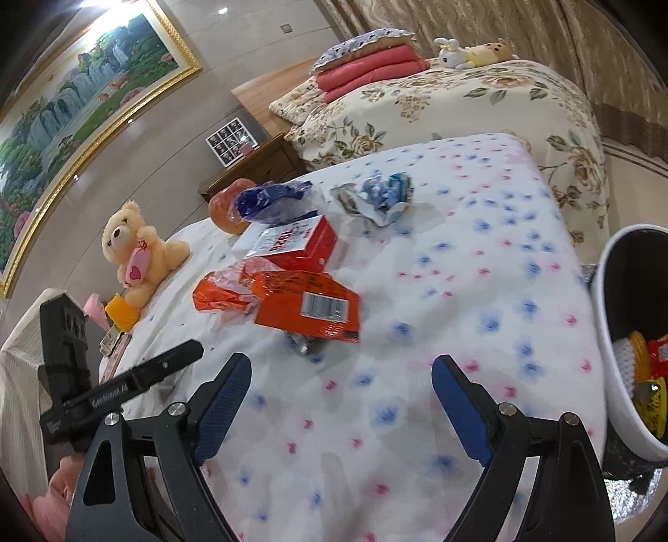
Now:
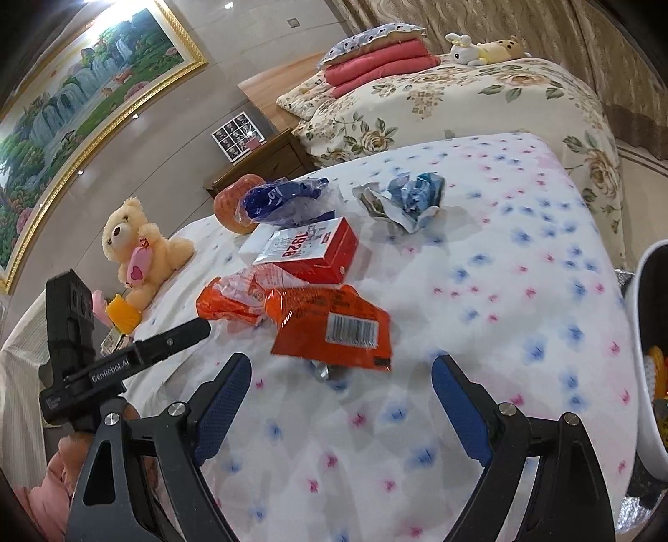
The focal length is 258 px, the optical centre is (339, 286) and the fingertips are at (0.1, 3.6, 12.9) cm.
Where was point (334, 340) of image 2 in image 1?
[309, 315]
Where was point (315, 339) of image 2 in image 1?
[292, 313]
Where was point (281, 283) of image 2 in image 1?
[267, 271]
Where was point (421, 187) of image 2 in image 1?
[392, 186]
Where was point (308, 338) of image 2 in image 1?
[285, 312]
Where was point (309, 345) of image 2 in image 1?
[286, 318]
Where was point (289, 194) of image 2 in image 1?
[276, 196]
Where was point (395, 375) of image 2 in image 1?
[363, 347]
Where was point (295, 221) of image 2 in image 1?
[282, 220]
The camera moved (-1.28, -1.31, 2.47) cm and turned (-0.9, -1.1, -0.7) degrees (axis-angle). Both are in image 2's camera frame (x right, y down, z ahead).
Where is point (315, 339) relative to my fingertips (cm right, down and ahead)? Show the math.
Match in image 1: (292, 313)
Lens distortion: small
Corrected for the turn = (292, 313) rotated by (0.9, 1.1, 0.7) degrees = (297, 308)
Shift in y = 308 - 339 = -31 px
Pixels from centre = 308 - 286 = 22 px
Depth = (focal length * move down - pixels from centre * move ahead) / shift = (258 * (-1.31) - 22 * 2.47) / (-31) = (-337.98 - 54.34) / (-31) = -392.32 / (-31) = 12.7 cm
Right of the camera = (x - centre x) * depth / focal length = (315 - 339) * 12.7 / 258 = -1.2 cm
Down from the camera = (y - centre y) * depth / focal length = (339 - 286) * 12.7 / 258 = 2.6 cm
From the fingertips = (right, down, depth) - fingertips = (-1.2, 2.6, 12.7) - (0.1, 3.6, 12.9) = (-1.3, -1.0, -0.2) cm
Between the fingers? maybe
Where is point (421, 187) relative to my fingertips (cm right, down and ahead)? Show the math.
Match in image 1: (392, 186)
Lens distortion: too large to triangulate
Depth by eye: about 17.5 cm
Right of the camera: about 6.1 cm
Down from the camera: about -7.4 cm
From the fingertips = (right, down, depth) - fingertips = (6.1, -7.4, 17.5) - (0.1, 3.6, 12.9) = (6.0, -11.0, 4.6) cm
Between the fingers? no
